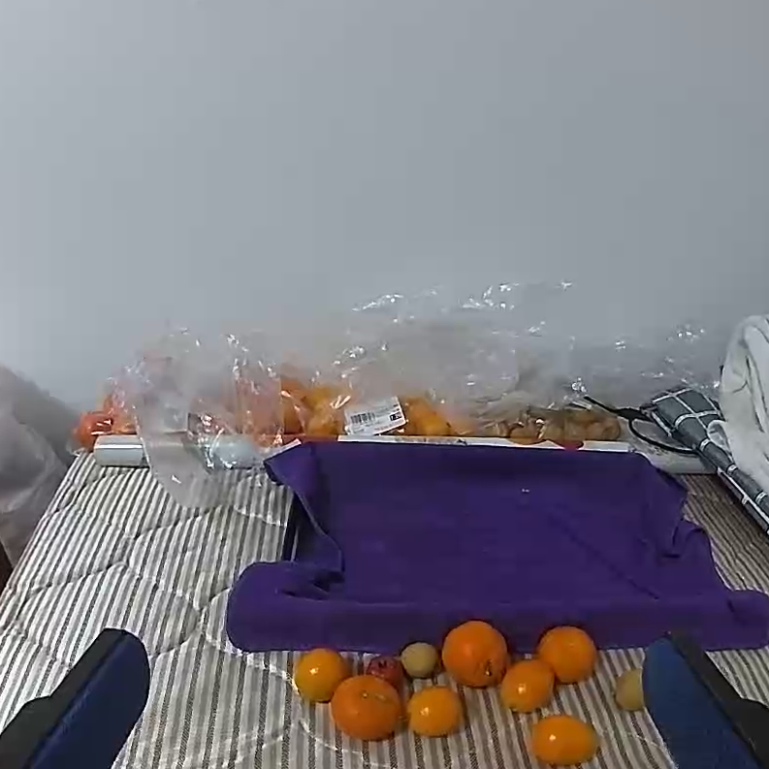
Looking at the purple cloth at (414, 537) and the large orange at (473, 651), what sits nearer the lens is the large orange.
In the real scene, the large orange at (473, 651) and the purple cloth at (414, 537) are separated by 14.8 centimetres, point to point.
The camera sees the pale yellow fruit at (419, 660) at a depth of 36.0 centimetres.
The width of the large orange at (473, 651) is 4.2 centimetres.
